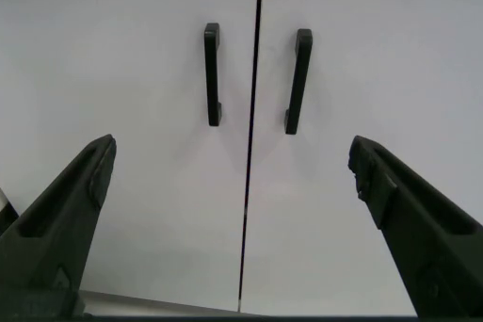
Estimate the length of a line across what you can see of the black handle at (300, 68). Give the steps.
Real span: about 10.1 cm
Endpoints: (291, 133), (306, 29)
Span in pixels = sqrt((306 - 291)^2 + (133 - 29)^2) = 105 px
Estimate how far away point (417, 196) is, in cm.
9.2
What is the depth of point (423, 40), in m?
0.266
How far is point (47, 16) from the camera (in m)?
0.293
